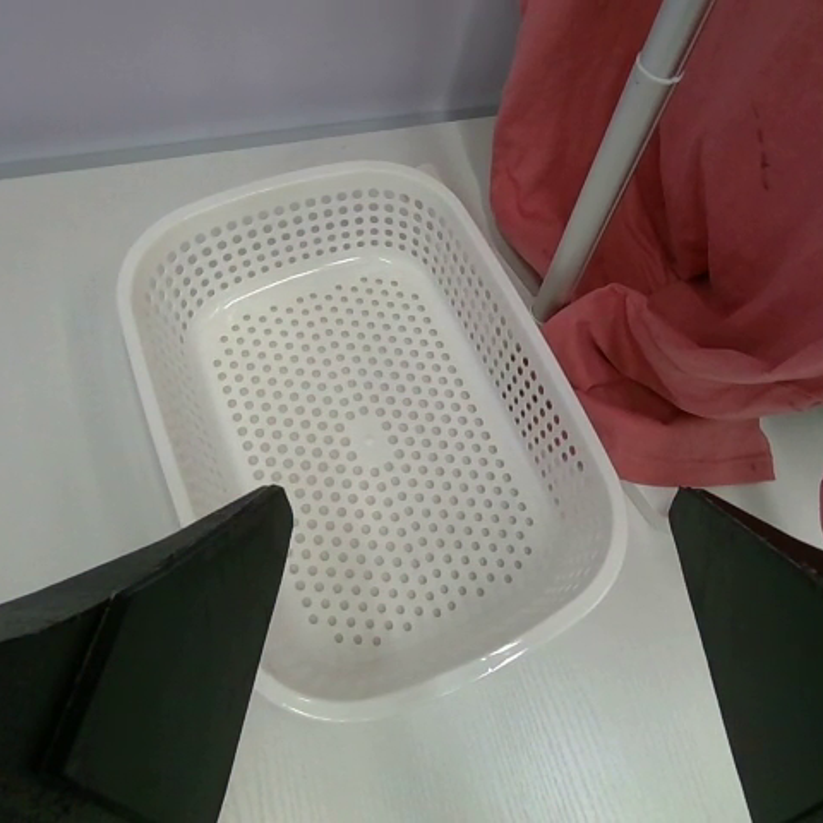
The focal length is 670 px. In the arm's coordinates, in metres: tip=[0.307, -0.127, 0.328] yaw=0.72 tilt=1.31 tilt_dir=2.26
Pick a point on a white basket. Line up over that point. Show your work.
White basket: pixel (335, 342)
Spot straight below the gripper: (425, 651)
Gap right in the image ~ -0.082 m
Gap up in the image ~ 0.226 m
Image right, in the arm's axes = (cos(yaw), sin(yaw)) = (cos(0.72), sin(0.72)) = (0.752, 0.659)
Image up, in the arm's axes = (-sin(yaw), cos(yaw)) = (-0.659, 0.752)
Move = gap right * image right + gap up * image up = -0.082 * (0.752, 0.659) + 0.226 * (-0.659, 0.752) = (-0.211, 0.116) m
Target = tip + move = (0.307, -0.127) + (-0.211, 0.116) = (0.096, -0.011) m
Length of the move = sqrt((-0.211)**2 + 0.116**2) = 0.241 m
Lined up before the move (within 0.02 m)? 0.241 >= 0.02, so no
